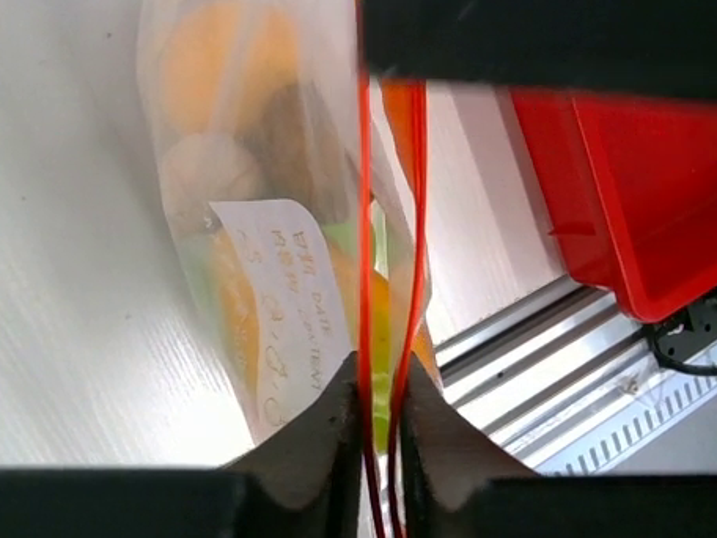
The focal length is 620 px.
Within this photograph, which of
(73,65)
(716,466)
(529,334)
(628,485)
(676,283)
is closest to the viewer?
(628,485)

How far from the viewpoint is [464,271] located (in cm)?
40.0

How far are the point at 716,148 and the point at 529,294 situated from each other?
198 mm

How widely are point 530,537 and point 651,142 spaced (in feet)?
1.54

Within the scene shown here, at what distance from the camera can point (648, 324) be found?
1.465 ft

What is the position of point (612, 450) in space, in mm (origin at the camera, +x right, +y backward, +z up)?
(192, -451, -138)

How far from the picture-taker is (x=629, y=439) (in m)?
0.46

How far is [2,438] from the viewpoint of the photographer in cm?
31.8

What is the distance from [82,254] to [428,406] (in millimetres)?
269

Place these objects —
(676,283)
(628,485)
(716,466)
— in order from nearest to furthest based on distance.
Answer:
(628,485) → (676,283) → (716,466)

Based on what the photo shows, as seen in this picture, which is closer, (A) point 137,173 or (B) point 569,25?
(B) point 569,25

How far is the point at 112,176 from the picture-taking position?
32.7cm

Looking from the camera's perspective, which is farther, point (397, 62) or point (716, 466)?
point (716, 466)

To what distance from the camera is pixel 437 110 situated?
385 mm

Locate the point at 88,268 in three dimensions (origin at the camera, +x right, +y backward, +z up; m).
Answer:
(-0.140, -0.326, 0.000)

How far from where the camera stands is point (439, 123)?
38.6 centimetres

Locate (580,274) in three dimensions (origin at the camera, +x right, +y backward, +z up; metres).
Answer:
(0.149, -0.405, -0.004)

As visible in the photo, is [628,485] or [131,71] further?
[131,71]

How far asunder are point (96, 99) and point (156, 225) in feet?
0.23

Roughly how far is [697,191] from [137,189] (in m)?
0.40

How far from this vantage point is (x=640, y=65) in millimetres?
45

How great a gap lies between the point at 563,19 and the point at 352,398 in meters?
0.08

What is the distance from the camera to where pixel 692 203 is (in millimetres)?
456
